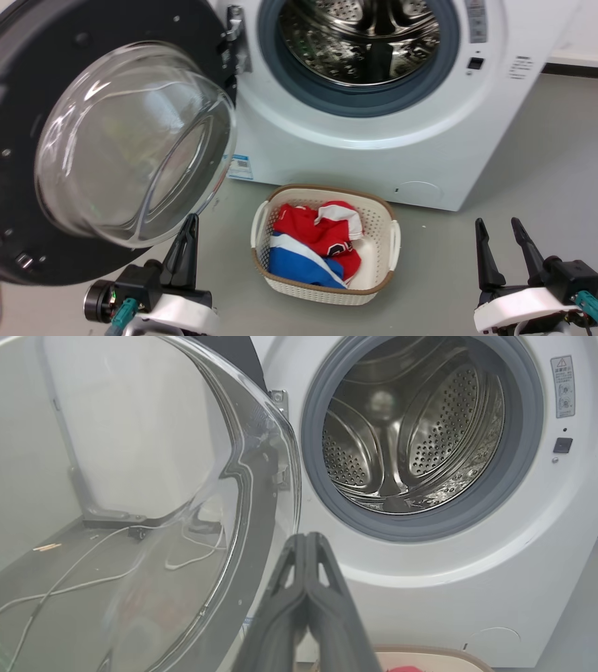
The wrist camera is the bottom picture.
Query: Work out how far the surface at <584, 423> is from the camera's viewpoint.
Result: 43.0 cm.
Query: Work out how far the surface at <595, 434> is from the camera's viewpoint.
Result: 42.5 cm.
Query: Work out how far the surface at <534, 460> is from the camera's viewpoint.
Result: 46.4 cm.
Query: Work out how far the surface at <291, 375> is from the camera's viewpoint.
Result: 45.2 cm.
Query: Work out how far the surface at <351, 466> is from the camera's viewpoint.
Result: 88.3 cm.
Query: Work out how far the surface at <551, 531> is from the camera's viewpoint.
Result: 48.3 cm.
